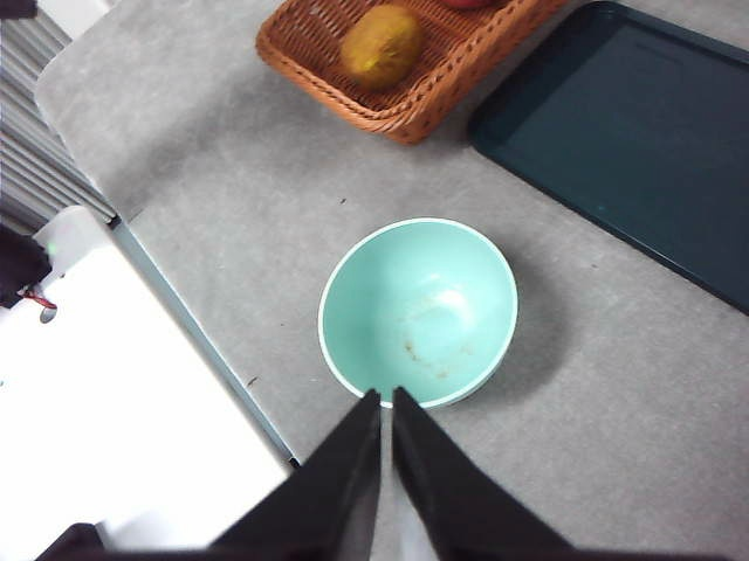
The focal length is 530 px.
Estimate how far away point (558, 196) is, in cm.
36.3
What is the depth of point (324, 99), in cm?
39.7
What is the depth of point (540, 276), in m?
0.349
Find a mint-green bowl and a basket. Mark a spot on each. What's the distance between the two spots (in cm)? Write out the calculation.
Mint-green bowl: pixel (417, 316), depth ≈ 36.2 cm
Basket: pixel (300, 37), depth ≈ 46.8 cm
Offset in the image plane ≈ 25.8 cm
Depth offset = 46.8 - 36.2 = 10.6 cm
Total distance = √(offset in the image plane² + depth offset²) = √(25.8² + 10.6²) = 27.9 cm
